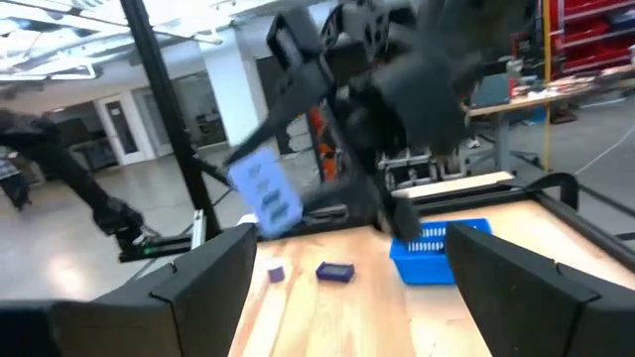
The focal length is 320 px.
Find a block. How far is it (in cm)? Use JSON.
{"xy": [265, 193], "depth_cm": 19.2}
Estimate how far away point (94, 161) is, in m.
5.016
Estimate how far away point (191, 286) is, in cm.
6.4
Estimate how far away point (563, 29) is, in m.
3.858
